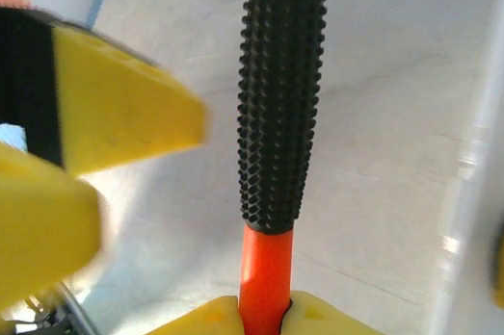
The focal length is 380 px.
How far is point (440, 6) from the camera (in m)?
0.280
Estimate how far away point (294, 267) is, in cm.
32.7
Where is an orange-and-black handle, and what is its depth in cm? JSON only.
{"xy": [285, 11], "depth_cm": 6.1}
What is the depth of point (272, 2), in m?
0.061
